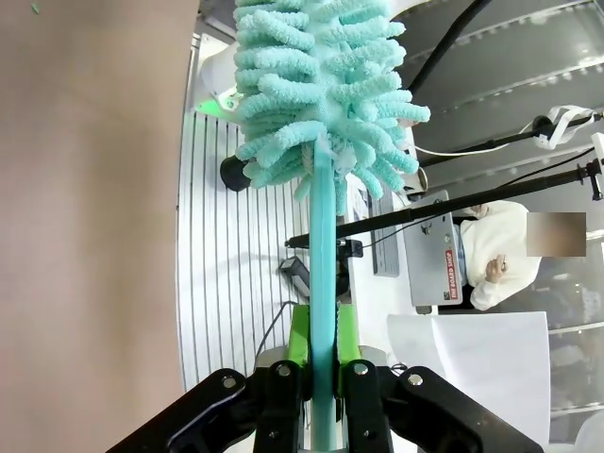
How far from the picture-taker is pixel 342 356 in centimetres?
11.8

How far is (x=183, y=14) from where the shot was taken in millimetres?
546

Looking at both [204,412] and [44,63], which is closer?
[204,412]

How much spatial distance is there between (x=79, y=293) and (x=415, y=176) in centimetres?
103.7

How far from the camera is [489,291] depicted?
1480 mm

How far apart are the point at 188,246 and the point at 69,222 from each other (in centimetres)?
29.8

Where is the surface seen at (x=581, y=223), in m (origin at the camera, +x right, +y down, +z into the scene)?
(1.307, -0.039, 1.226)

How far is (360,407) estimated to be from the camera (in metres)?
0.09

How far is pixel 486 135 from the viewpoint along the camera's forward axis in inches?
89.20

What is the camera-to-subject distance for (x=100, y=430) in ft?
1.07

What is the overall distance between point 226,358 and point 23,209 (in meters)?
0.48

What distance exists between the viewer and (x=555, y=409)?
175.5 centimetres

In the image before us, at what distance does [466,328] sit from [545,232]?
3.067 feet

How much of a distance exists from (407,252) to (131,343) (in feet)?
2.96

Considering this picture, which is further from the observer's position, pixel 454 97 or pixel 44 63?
pixel 454 97

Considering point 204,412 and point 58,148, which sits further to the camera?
point 58,148

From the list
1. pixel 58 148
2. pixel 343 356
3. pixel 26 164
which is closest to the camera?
pixel 343 356

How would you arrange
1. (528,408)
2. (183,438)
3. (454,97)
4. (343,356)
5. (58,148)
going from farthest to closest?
(454,97), (528,408), (58,148), (343,356), (183,438)

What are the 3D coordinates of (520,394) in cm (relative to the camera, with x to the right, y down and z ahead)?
(49.9, 37.3, 61.1)

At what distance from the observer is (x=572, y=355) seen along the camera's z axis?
5.721ft

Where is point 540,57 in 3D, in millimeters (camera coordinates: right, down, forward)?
(1751, -1287, 1854)

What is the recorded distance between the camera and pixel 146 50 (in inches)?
18.78

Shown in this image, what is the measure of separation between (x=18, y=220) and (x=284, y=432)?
0.41m
